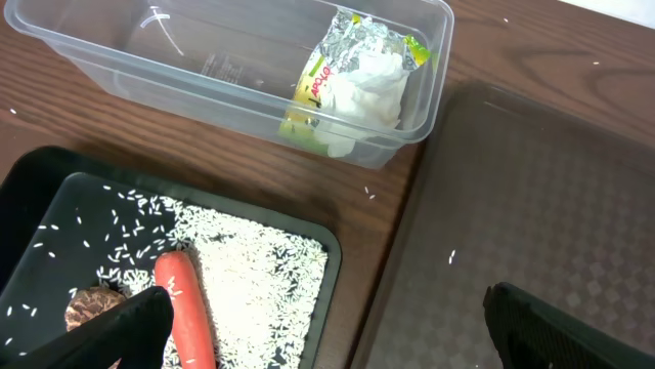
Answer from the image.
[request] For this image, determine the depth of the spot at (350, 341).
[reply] about 283 mm
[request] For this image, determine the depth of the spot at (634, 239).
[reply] about 327 mm
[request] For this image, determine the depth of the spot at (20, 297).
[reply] about 269 mm
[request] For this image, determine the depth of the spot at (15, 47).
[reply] about 333 mm
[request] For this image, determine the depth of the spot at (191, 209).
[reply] about 298 mm
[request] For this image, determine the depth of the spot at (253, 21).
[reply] about 361 mm
